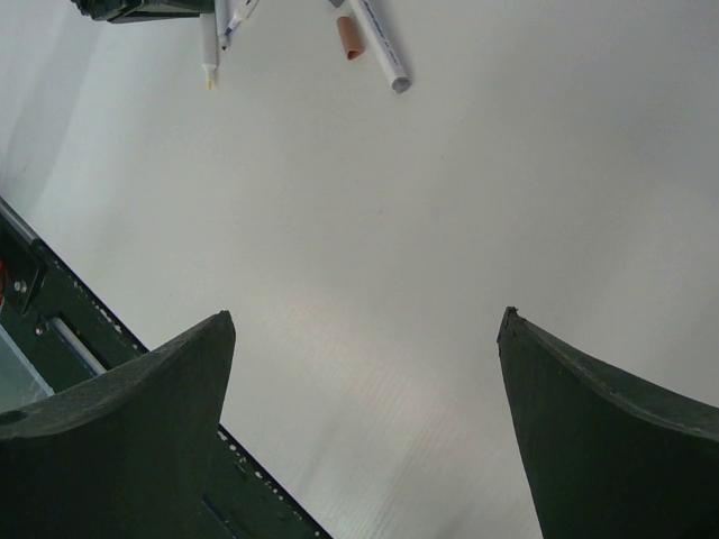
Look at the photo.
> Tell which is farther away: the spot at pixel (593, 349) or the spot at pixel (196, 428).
The spot at pixel (593, 349).
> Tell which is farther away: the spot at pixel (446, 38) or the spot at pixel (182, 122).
The spot at pixel (182, 122).
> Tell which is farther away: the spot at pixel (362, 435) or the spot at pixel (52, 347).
The spot at pixel (52, 347).
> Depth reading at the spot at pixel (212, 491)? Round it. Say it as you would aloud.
Forty-two centimetres.
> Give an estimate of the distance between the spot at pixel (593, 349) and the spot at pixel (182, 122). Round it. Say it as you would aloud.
Thirty-nine centimetres.
